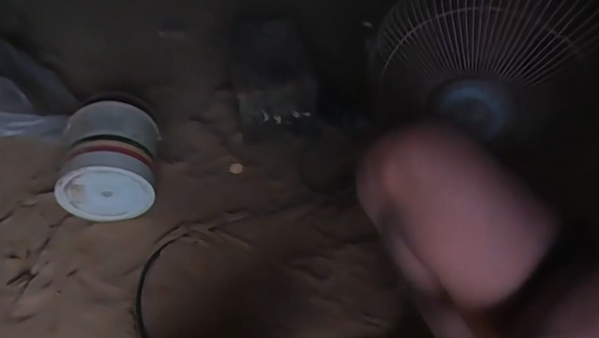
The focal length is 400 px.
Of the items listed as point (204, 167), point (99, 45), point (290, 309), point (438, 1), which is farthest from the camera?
point (99, 45)

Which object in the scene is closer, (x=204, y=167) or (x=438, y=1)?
(x=438, y=1)

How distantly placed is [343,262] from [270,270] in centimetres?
14.5

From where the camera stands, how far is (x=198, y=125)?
1.040 meters

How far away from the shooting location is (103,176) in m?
0.739

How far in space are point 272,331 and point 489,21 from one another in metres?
0.565

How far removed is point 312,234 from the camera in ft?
2.765

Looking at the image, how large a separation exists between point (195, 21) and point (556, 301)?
119.7cm

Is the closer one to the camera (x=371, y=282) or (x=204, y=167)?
(x=371, y=282)

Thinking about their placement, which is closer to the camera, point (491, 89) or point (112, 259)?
point (491, 89)

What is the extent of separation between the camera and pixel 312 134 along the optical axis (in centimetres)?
100.9

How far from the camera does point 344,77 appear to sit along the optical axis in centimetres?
96.0

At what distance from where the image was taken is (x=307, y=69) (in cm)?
94.5

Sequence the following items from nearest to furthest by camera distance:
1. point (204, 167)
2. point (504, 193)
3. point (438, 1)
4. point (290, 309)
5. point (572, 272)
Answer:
point (572, 272) → point (504, 193) → point (438, 1) → point (290, 309) → point (204, 167)

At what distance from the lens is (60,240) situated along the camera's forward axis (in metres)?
0.790

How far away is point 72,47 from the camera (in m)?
1.169

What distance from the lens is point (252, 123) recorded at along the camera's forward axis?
978 mm

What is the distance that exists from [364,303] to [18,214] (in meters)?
0.723

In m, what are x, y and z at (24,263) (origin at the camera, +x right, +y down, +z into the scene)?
(-0.515, 0.177, 0.755)

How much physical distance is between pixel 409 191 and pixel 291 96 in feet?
2.102

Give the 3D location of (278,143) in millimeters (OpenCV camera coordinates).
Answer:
(-53, -63, 1011)

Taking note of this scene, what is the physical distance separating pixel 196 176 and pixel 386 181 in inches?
25.79

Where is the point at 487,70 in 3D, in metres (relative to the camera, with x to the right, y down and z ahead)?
(0.224, -0.117, 0.480)
